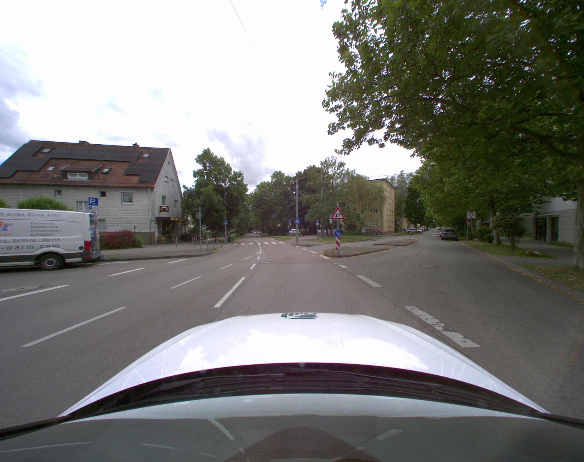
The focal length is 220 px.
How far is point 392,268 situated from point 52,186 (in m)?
32.2

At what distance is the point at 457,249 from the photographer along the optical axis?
15.8m

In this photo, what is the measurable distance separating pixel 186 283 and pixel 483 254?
15589 mm

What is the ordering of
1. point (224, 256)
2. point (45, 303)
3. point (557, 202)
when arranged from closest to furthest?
1. point (45, 303)
2. point (224, 256)
3. point (557, 202)

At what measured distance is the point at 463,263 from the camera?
31.3ft

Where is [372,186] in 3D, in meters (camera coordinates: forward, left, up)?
(45.51, -15.89, 8.85)

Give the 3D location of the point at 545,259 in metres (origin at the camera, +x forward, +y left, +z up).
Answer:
(11.01, -12.56, -1.47)

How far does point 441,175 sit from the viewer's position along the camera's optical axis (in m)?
17.7

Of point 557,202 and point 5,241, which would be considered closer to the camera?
point 5,241

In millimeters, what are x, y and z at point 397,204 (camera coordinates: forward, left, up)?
(75372, -35078, 8418)

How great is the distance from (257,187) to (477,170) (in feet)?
201

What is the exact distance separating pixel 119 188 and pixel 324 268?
25339 millimetres

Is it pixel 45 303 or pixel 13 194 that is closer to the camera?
pixel 45 303

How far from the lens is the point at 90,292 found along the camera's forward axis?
5.80 meters

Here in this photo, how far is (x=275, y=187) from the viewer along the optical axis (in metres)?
62.4

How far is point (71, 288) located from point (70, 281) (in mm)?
1335

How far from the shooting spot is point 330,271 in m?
8.16

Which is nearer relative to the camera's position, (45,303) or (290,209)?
(45,303)

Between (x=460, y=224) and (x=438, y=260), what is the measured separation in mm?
35555

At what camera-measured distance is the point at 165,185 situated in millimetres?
27160

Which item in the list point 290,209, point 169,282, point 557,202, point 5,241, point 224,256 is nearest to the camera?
point 169,282

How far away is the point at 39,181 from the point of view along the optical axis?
21.9 metres

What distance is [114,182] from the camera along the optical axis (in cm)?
2322
